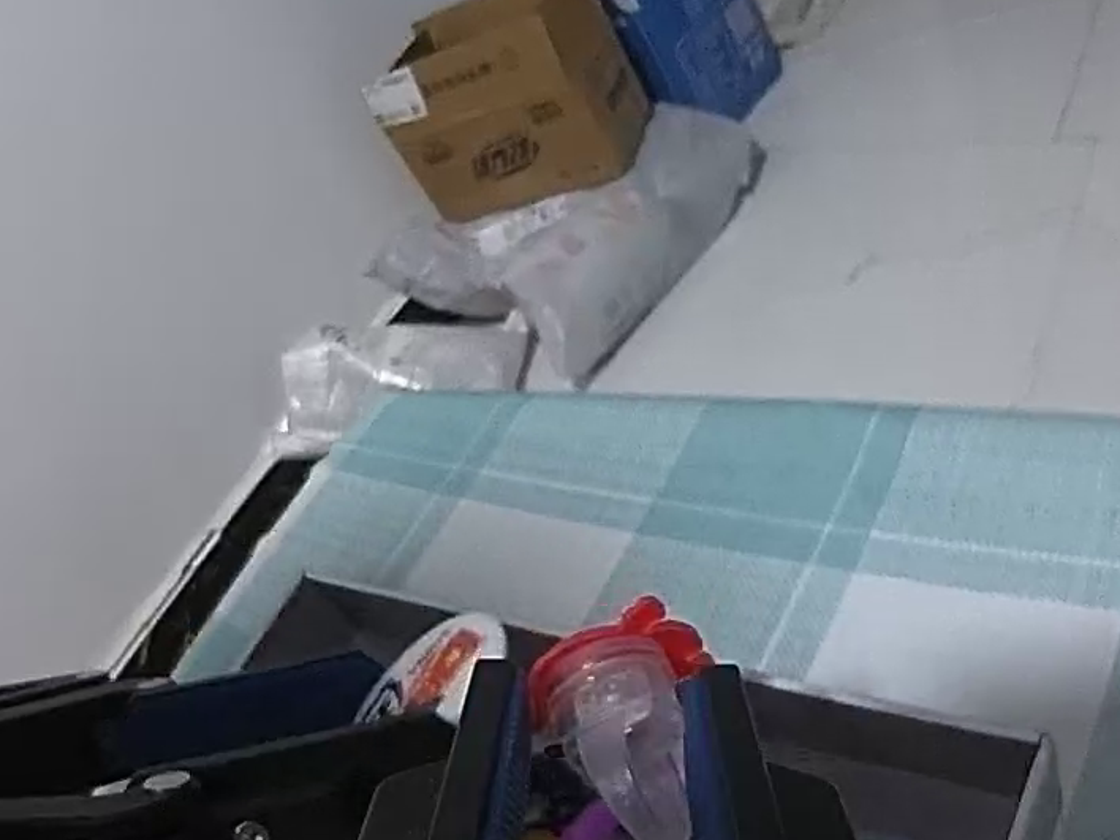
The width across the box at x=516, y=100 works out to 28.8 cm.
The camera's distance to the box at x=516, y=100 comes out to 103.0 cm.
